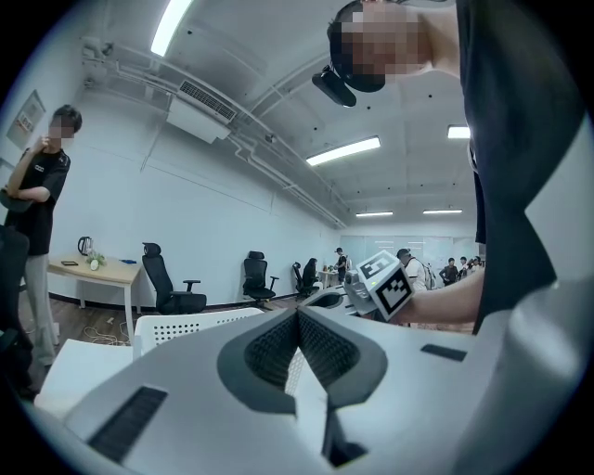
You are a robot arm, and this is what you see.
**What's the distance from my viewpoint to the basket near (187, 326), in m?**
0.289 m.

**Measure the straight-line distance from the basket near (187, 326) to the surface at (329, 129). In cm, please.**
They're about 331.8 cm apart.

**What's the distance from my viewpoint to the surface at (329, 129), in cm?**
235.6 cm from the camera.

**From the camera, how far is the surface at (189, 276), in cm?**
194.3 cm or so.

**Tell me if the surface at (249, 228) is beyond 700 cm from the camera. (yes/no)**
No.

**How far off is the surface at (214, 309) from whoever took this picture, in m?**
The depth is 2.211 m.

